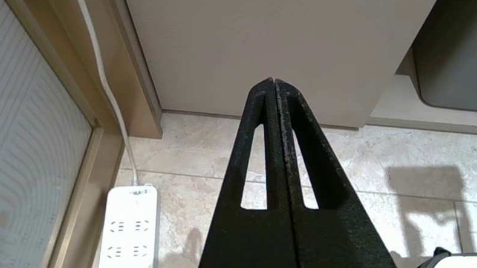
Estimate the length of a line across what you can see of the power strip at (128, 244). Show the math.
Real span ≈ 9.6 cm
Edge pixels: (101, 243), (157, 247)
Apparent span = √((157 − 101)² + (247 − 243)²) = 56 px
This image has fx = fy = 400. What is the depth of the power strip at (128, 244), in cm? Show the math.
Distance = focal length × real span / apparent span = 400 × 9.6 / 56 = 68.6 cm
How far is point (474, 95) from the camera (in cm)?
73.1
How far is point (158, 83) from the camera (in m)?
0.727
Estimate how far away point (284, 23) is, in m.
0.557
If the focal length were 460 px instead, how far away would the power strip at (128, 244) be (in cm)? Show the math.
Distance = focal length × real span / apparent span = 460 × 9.6 / 56 = 78.9 cm
